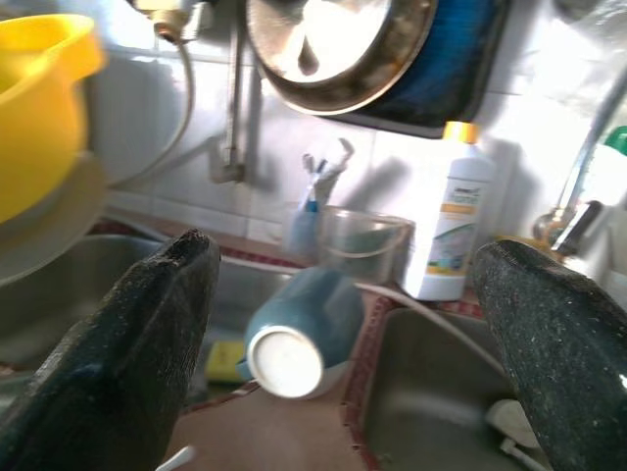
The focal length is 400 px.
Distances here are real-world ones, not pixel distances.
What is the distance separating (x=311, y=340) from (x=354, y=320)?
5.7 centimetres

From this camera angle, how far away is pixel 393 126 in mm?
549

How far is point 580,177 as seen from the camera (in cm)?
48.1

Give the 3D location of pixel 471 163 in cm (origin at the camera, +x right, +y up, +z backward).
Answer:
(18.5, 7.8, -46.5)

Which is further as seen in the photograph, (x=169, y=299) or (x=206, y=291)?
(x=206, y=291)

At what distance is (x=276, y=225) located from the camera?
2.123 ft

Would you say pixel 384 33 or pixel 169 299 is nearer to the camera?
pixel 169 299

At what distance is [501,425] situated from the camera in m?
0.489

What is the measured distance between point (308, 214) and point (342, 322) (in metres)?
0.283

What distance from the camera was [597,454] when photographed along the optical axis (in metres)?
0.061

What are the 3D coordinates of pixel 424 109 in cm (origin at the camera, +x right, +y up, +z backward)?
(14.1, 15.5, -50.8)

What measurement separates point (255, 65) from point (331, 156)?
0.204m

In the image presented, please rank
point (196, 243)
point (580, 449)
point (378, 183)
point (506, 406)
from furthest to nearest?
point (378, 183) → point (506, 406) → point (196, 243) → point (580, 449)

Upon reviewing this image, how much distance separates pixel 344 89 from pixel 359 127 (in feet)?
0.258

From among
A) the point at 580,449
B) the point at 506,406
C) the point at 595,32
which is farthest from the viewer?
the point at 506,406

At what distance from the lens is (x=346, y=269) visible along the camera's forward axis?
50.8 cm

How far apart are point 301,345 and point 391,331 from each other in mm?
258

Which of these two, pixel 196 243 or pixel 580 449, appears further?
pixel 196 243

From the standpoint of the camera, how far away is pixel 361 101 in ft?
1.695

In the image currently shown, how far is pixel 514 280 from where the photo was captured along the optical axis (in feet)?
0.274

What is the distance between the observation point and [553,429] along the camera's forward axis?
0.072 metres

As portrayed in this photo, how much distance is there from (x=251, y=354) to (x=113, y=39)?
0.625 metres

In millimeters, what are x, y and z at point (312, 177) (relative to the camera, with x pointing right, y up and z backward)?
(-4, 70, -531)
